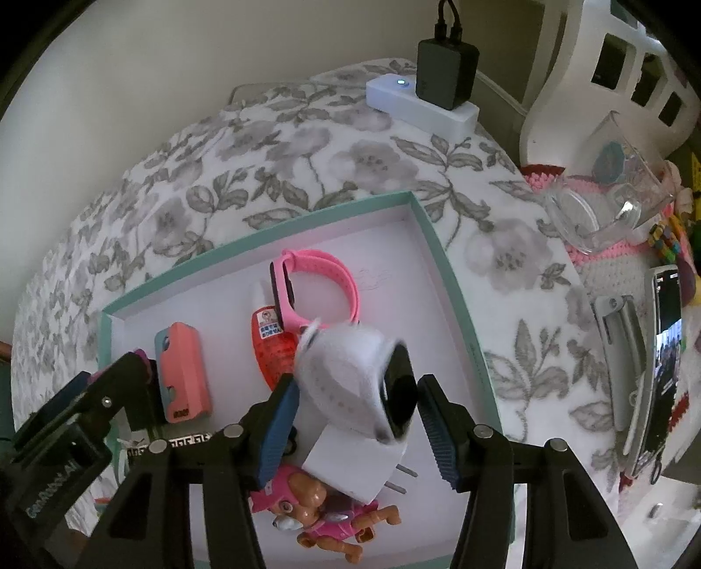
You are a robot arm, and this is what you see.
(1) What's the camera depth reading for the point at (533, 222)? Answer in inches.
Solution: 6.8 inches
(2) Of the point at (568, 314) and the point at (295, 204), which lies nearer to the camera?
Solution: The point at (568, 314)
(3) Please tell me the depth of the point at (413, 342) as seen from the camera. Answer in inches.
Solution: 6.2 inches
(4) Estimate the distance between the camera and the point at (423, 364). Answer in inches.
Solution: 6.1 inches
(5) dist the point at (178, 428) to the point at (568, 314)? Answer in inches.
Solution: 11.8 inches
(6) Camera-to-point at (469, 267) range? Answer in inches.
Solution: 6.7 inches
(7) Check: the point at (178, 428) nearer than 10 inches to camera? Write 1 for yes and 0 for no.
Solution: 1
